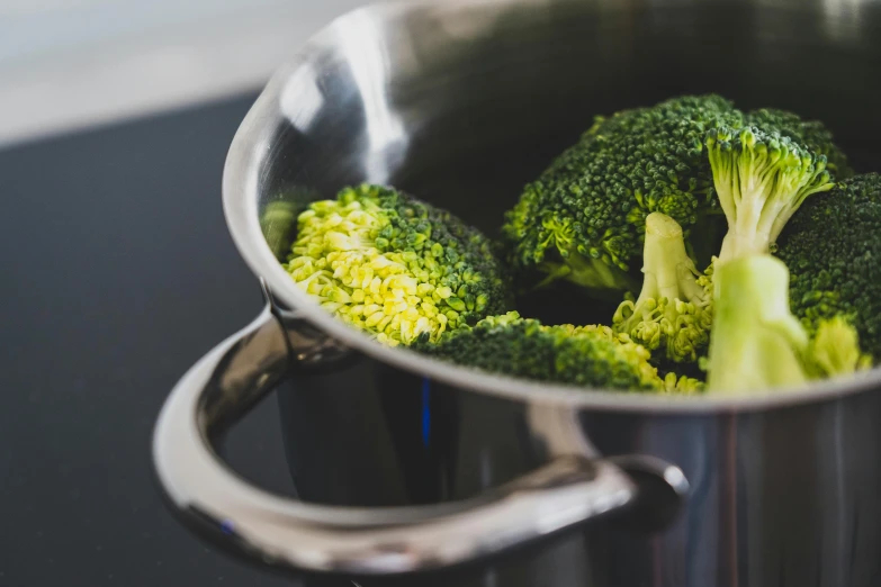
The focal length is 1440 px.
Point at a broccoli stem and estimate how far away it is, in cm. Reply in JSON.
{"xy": [667, 296], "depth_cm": 34.5}
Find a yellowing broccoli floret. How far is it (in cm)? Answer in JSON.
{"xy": [395, 265], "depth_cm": 34.8}
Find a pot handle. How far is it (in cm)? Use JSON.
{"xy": [345, 526], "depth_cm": 25.4}
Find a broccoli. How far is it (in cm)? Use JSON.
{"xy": [554, 354], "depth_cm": 29.7}
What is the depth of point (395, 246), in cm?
35.7
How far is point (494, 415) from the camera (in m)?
0.269
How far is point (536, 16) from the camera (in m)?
0.399
